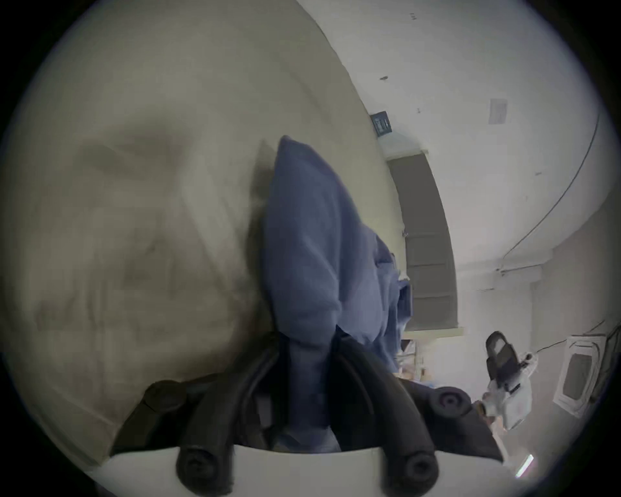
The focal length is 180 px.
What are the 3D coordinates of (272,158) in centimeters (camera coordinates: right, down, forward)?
(-2.6, -6.0, 11.2)

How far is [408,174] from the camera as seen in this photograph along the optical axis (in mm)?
1052

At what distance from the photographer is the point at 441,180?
1.356 m

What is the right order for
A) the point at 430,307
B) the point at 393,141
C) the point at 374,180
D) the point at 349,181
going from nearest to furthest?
the point at 349,181
the point at 374,180
the point at 430,307
the point at 393,141

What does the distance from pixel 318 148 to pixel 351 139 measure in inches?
7.21

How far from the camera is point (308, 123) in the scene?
0.524ft

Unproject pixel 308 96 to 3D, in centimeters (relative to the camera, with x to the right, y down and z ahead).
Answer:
(-0.3, -17.6, 16.5)

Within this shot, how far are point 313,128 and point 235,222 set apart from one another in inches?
5.85

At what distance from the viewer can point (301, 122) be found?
14.8 cm

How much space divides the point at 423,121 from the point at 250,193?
1374 mm

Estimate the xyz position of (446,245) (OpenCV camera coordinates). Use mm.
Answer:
(733, -19, 820)

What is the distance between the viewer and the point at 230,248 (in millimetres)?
83

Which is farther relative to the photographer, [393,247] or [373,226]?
[393,247]

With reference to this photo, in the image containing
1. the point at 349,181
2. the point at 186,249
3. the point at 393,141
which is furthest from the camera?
the point at 393,141

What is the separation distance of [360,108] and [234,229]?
746 millimetres

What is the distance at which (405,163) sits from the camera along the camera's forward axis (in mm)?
1089

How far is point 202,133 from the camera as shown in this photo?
0.067 meters

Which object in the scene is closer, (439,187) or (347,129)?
(347,129)

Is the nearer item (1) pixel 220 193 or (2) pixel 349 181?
(1) pixel 220 193

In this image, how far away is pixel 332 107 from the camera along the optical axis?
0.234 m

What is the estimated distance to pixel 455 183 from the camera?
1.345 m

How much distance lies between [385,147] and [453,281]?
1028 mm

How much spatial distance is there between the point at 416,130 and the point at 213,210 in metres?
1.428
